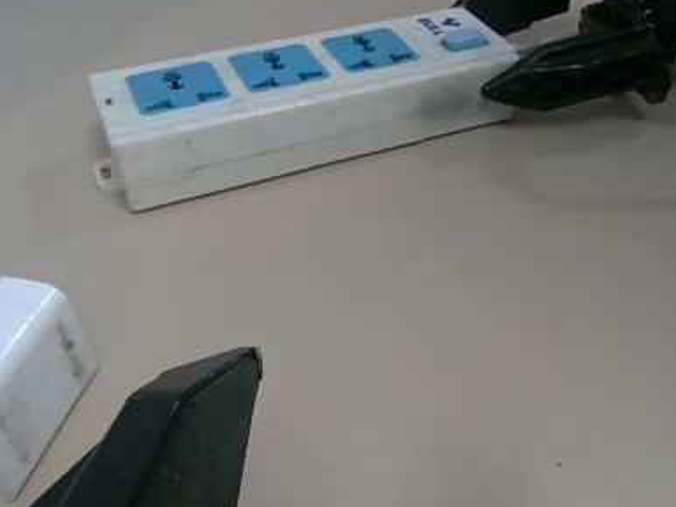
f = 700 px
Q: Could you estimate how far the power strip at 298,90 is from the camera, in cm? Tell me briefly.
A: Depth: 28.2 cm.
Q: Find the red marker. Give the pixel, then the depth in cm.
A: I can't find the red marker in this picture.
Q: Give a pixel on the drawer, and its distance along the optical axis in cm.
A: I don't see the drawer anywhere in the frame.
